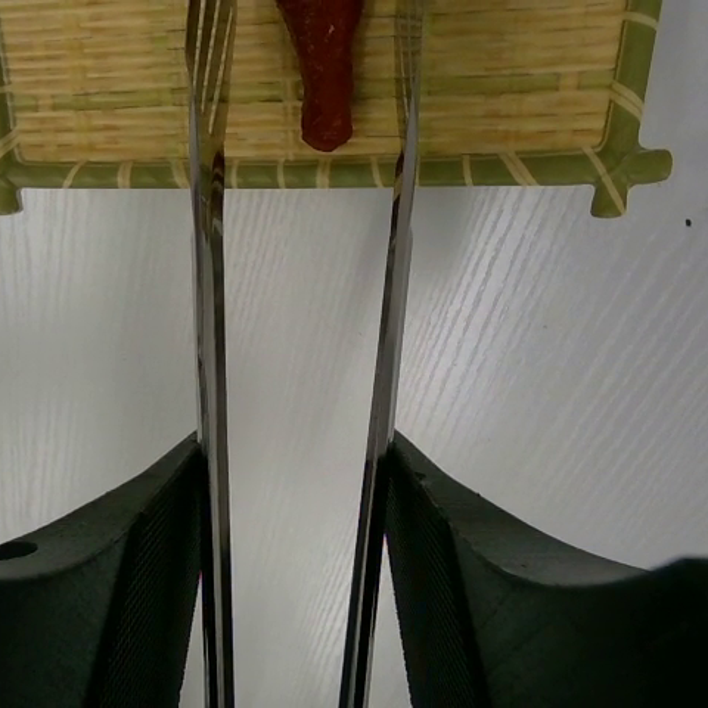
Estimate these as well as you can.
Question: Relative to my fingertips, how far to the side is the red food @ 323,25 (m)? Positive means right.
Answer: 0.008

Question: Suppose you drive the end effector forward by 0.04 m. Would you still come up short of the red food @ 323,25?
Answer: yes

